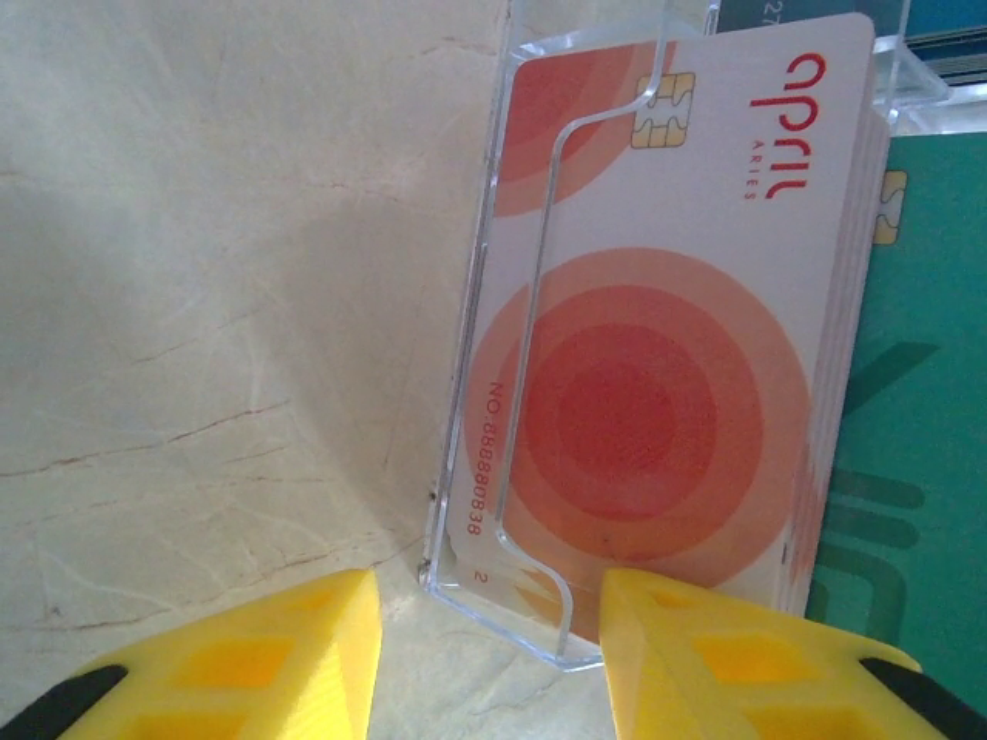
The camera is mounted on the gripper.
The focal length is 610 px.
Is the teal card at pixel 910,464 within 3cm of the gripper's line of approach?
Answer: no
